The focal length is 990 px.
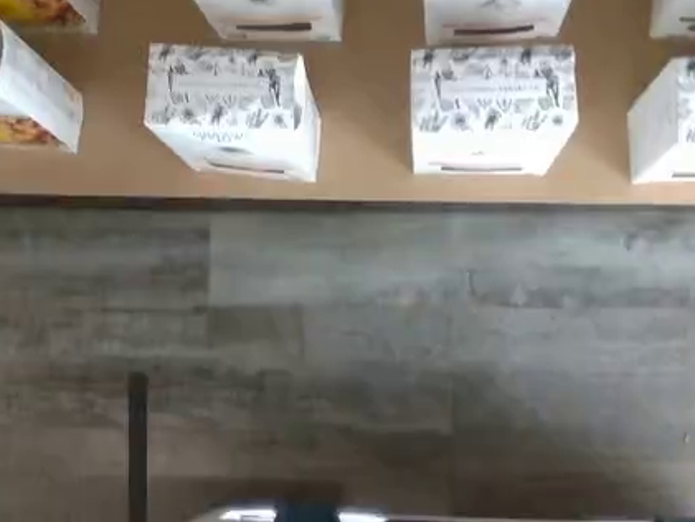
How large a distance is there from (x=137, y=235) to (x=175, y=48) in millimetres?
298

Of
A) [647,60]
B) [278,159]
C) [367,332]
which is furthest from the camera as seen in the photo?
[367,332]

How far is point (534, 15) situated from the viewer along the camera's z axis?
0.879m

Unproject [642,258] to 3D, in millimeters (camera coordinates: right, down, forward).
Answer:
(287, -2, 991)

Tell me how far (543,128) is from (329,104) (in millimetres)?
268

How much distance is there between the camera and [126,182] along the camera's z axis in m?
0.972

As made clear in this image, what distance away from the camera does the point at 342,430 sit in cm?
99.4

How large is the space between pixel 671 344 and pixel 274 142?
17.45 inches

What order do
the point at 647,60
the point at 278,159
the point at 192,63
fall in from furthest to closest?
the point at 647,60 → the point at 278,159 → the point at 192,63

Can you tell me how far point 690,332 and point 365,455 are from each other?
0.335 metres

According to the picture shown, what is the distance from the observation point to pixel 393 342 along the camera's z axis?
1000 millimetres

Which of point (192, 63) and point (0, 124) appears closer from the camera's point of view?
point (192, 63)

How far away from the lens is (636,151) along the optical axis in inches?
35.24

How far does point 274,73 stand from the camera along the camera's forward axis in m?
0.774

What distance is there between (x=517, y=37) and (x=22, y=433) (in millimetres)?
632

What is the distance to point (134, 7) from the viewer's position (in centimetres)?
99.5

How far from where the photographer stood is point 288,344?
1.008 m

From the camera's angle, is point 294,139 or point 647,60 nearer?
point 294,139

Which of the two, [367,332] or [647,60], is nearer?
[647,60]

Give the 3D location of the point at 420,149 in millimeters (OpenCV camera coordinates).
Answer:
(60, -92, 823)

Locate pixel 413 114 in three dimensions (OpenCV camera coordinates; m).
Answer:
(0.051, -0.112, 0.771)

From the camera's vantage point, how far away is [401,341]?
999 mm

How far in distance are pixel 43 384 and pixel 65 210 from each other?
0.183m
